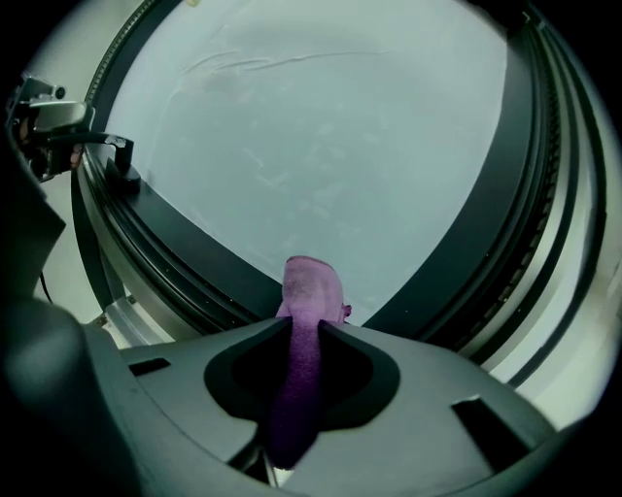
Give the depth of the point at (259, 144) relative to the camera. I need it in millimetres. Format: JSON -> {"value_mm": 116}
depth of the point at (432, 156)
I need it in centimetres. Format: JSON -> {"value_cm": 9.8}
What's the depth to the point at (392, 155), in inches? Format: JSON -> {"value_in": 4.1}
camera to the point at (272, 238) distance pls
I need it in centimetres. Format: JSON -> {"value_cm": 14.4}
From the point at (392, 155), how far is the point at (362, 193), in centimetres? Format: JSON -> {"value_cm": 4.3}
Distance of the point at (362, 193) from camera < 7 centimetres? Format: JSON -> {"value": false}
